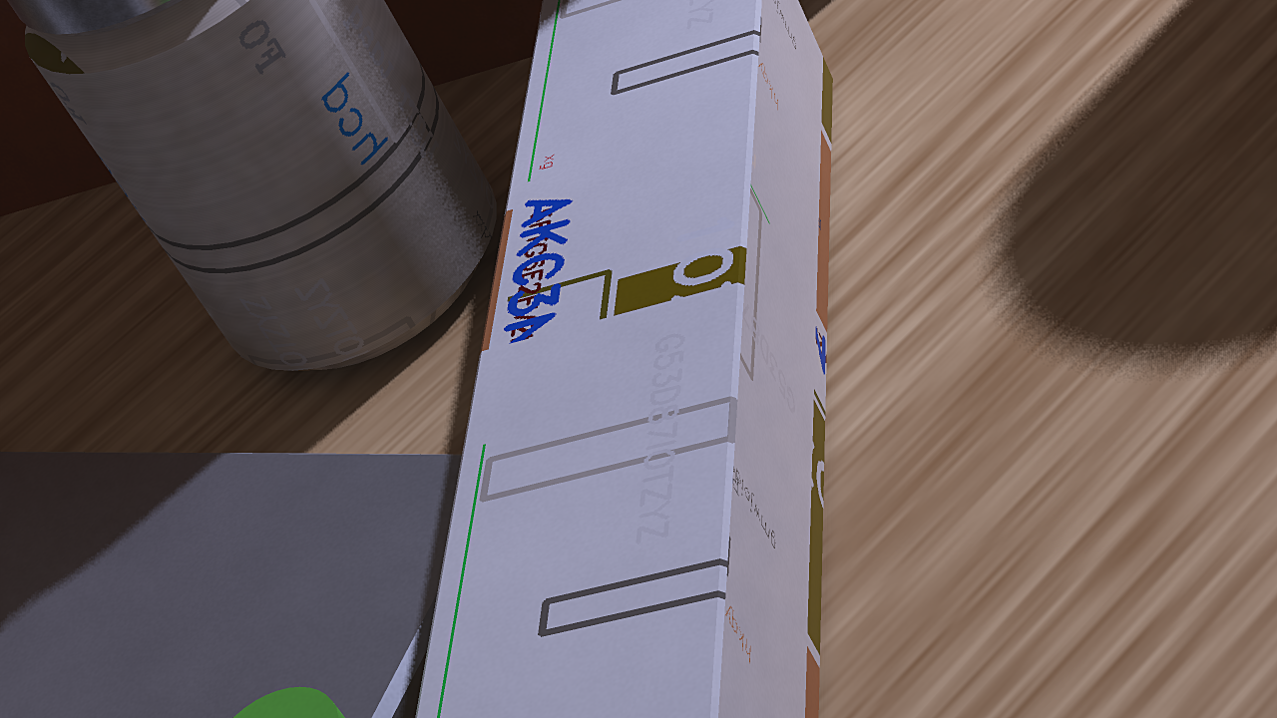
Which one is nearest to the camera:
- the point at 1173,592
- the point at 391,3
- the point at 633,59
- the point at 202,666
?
the point at 1173,592

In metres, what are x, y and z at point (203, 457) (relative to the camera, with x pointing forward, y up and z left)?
(0.453, -0.018, 0.081)

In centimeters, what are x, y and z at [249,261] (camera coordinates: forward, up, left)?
(45.2, 1.8, 7.2)

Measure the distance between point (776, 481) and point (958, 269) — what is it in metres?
0.07

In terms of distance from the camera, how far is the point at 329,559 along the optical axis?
41.6 centimetres

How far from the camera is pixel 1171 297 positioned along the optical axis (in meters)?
0.40

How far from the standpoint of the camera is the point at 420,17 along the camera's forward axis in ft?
1.73

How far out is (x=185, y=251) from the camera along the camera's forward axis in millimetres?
458

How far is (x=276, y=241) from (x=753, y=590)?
14.2 centimetres

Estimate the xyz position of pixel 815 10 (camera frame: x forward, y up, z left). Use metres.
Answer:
(0.501, 0.072, -0.036)

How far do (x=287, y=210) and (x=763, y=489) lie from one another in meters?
0.12

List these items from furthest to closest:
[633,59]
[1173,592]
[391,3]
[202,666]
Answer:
1. [391,3]
2. [633,59]
3. [202,666]
4. [1173,592]

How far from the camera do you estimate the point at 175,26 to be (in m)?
0.42

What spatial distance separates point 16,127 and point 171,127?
0.462ft

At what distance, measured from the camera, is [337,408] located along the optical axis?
46.8 cm

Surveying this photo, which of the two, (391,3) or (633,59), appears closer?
(633,59)

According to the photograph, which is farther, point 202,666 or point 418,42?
point 418,42

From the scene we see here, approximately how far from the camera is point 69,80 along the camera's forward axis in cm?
43.1

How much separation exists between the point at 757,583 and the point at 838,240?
11.0 centimetres

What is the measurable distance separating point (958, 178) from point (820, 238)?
28 mm

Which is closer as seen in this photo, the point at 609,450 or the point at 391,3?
the point at 609,450

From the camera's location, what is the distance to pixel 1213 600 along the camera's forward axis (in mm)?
349

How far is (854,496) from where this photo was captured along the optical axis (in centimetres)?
39.4
